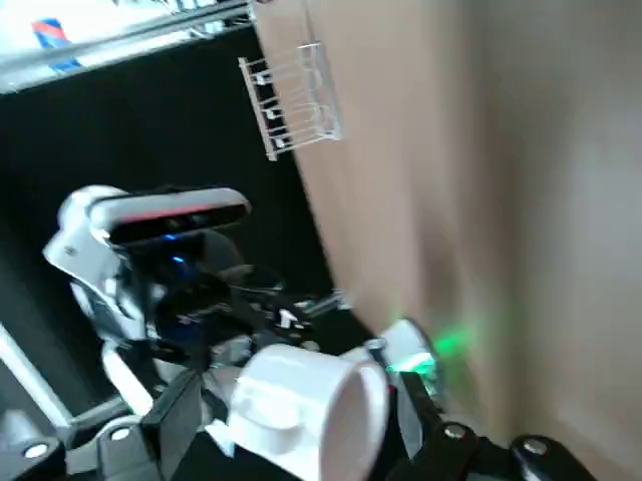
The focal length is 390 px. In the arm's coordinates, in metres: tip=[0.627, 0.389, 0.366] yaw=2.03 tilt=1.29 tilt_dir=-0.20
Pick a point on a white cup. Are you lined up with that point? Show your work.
White cup: at (308, 411)
Going straight down, the gripper lands: right of the image
Error right in the image ≈ 0.009 m (measured in the arm's xy plane; from this camera angle, the point appears left of the landing spot)
Error up in the image ≈ -0.022 m
Image right, in the arm's axes = (cos(yaw), sin(yaw)) = (cos(2.03), sin(2.03)) = (-0.443, 0.896)
Image up, in the arm's axes = (-sin(yaw), cos(yaw)) = (-0.896, -0.443)
Move = error right × image right + error up × image up = 0.009 × (-0.443, 0.896) + (-0.022) × (-0.896, -0.443) = (0.016, 0.018) m
Goal = tip + move = (0.627, 0.389) + (0.016, 0.018) = (0.643, 0.407) m
Length of the move = √(0.016² + 0.018²) = 0.024 m
Lined up (within 0.02 m)? 0.024 ≥ 0.02, so no
